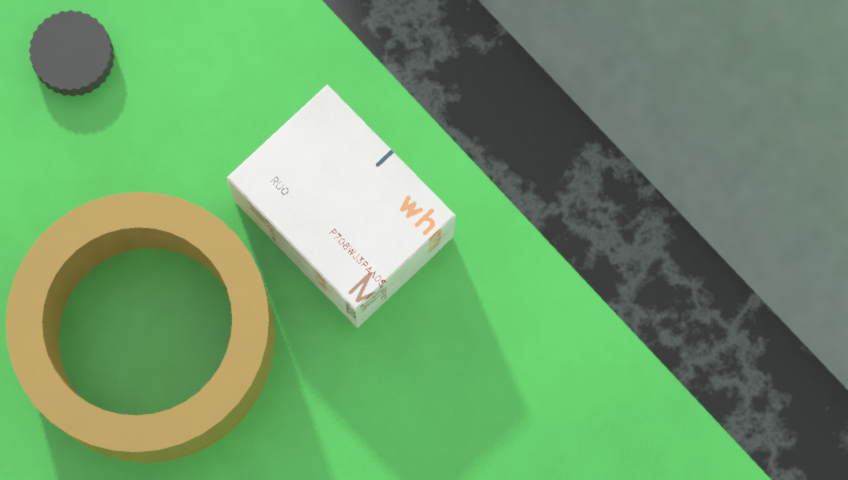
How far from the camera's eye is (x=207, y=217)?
98.8 centimetres

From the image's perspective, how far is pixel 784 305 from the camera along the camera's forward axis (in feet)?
6.387

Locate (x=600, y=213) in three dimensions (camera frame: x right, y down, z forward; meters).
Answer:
(0.144, -0.022, 2.005)

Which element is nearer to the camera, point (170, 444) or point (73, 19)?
point (170, 444)

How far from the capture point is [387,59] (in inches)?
79.78

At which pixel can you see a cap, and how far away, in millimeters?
[71, 53], 1037 millimeters

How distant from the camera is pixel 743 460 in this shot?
1021mm

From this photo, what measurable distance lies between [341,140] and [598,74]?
3.013 feet

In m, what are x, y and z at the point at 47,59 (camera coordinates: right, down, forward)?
(-0.159, -0.076, 1.036)

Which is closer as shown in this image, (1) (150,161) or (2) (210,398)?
(2) (210,398)

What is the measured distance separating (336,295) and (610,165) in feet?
3.410

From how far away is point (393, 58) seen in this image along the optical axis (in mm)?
2027

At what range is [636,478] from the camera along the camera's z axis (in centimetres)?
101.9

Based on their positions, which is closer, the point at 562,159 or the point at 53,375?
the point at 53,375

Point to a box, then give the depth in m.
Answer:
[342, 206], 0.987 m

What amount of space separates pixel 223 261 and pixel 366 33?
1061 millimetres

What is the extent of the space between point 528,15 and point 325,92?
0.954 m

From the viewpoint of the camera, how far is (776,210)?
175.9 centimetres

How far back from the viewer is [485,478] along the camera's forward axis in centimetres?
101.9
